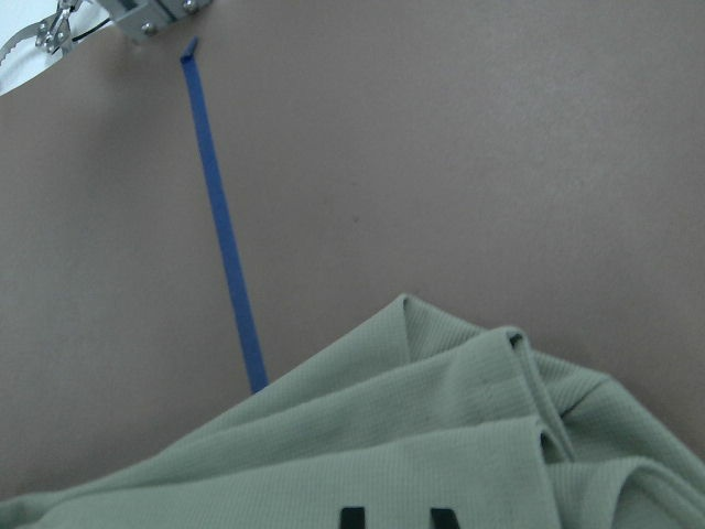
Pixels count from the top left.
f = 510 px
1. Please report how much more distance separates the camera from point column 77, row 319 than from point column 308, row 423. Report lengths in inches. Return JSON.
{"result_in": 2.6}
